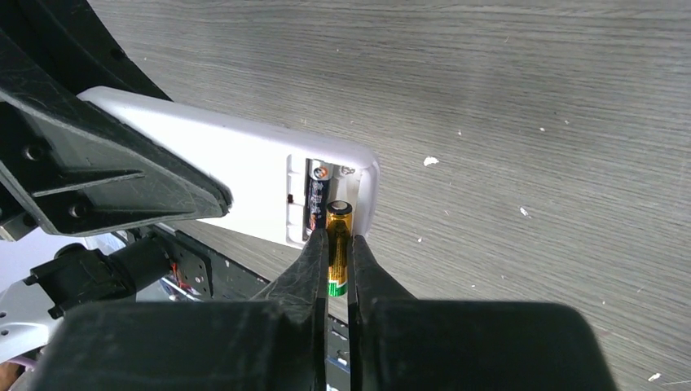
Between point [476, 279] and point [301, 257], the lens is nearest to point [301, 257].
Point [387, 92] is at a depth of 9.1 inches.
The camera sees point [644, 263] at a depth of 7.4 inches.
